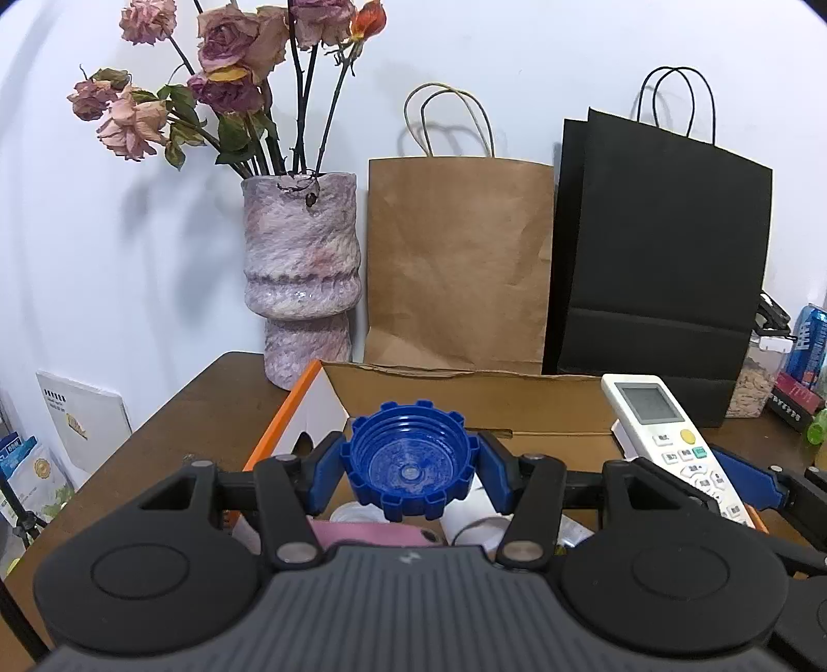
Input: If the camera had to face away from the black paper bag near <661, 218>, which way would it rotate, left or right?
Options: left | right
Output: left
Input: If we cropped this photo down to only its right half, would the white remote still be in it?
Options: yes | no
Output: yes
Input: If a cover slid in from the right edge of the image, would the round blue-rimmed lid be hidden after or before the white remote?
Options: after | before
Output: after
